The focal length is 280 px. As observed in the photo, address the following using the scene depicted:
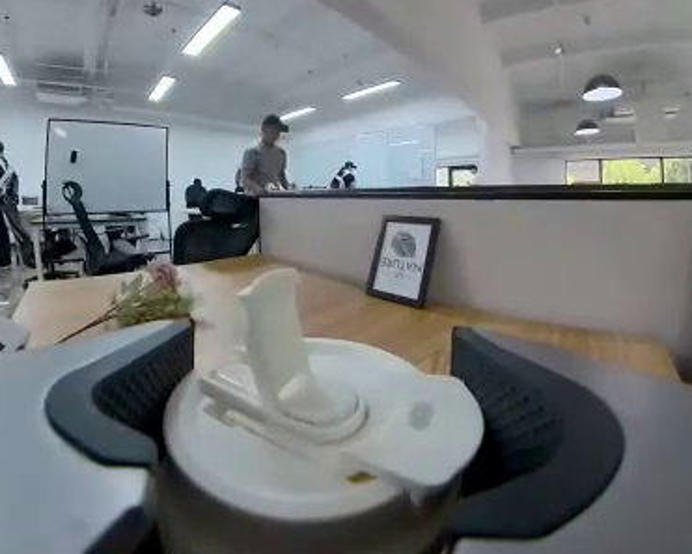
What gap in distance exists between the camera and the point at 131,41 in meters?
2.568

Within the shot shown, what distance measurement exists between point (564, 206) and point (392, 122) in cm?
524.7

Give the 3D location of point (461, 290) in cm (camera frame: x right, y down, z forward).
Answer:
(25.3, 3.6, 61.7)

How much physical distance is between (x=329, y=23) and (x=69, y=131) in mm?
3679

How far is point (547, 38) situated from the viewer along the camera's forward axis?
2942mm

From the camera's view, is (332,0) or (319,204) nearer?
(319,204)

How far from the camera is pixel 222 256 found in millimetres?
1189

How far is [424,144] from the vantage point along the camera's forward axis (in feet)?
15.573

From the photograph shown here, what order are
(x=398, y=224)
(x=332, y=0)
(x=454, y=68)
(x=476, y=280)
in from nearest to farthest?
1. (x=476, y=280)
2. (x=398, y=224)
3. (x=332, y=0)
4. (x=454, y=68)

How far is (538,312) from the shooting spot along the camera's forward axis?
51.6 centimetres

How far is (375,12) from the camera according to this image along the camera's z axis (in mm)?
1252

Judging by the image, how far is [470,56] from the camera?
2.605 m

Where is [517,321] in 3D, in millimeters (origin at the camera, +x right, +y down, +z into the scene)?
(331, 100, 527)

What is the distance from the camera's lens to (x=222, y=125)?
5088 millimetres

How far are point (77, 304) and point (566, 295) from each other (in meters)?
1.023

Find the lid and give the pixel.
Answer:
(370, 431)

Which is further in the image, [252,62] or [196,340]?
[252,62]

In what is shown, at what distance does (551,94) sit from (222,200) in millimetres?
7001
